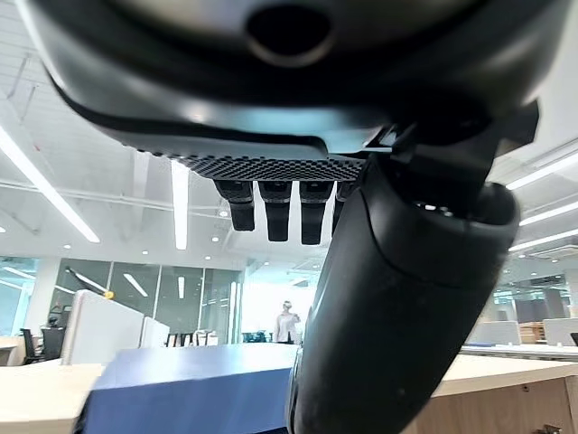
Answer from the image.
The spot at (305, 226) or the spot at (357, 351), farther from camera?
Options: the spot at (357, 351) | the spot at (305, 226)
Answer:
the spot at (305, 226)
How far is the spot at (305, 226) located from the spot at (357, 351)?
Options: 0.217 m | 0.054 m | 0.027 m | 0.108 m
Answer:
0.108 m
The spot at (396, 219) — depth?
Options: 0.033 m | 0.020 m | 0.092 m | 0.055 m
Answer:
0.055 m
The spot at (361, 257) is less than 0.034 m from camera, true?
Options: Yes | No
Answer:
No
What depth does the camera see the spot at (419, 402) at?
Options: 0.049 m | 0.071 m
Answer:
0.071 m
